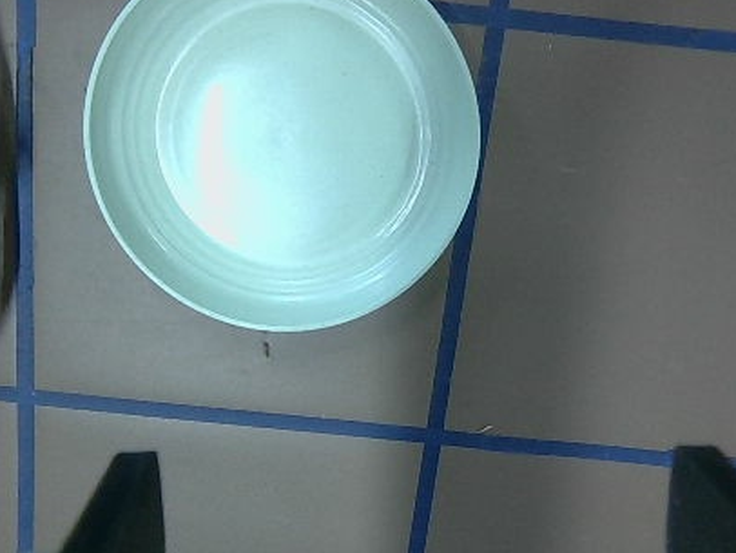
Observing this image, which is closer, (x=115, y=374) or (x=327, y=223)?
(x=327, y=223)

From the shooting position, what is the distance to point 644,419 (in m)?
0.49

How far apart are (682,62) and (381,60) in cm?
15.4

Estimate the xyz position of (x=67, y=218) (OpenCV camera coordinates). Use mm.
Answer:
(-163, -32, 457)

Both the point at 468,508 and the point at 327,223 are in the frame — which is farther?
the point at 468,508

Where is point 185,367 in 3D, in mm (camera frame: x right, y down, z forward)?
(-104, 52, 483)

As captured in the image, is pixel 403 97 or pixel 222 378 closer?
pixel 403 97

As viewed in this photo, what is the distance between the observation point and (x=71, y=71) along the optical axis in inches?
17.08

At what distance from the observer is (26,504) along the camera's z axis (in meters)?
0.51

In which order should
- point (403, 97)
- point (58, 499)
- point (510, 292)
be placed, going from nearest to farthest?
point (403, 97)
point (510, 292)
point (58, 499)

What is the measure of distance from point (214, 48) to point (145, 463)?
32.4 centimetres

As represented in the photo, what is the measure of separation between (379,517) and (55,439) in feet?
0.65

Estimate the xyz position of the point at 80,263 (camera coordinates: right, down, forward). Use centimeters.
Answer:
(-15.8, -0.7, 46.4)

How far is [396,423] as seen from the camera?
49.4 cm

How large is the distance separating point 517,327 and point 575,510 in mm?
124

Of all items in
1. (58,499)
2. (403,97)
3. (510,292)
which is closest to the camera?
(403,97)

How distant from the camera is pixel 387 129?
43.8 centimetres

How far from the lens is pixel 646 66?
435mm

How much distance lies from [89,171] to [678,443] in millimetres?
362

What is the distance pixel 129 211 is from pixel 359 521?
230mm

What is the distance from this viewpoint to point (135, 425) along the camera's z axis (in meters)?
0.49

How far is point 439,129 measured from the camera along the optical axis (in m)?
0.43

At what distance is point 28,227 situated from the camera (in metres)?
0.46
